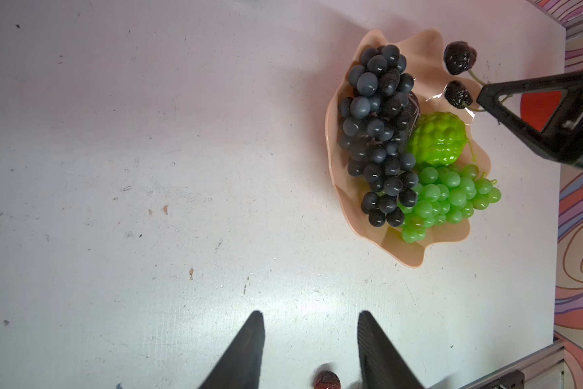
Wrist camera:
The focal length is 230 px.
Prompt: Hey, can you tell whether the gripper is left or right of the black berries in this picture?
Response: Left.

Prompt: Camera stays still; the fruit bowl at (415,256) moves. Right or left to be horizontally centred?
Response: Left.

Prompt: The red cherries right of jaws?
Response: Yep.

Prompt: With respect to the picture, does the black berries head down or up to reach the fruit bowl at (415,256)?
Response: Down.

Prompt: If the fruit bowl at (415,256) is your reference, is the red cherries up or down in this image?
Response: Down.

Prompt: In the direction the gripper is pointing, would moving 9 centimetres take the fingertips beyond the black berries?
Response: Nope.

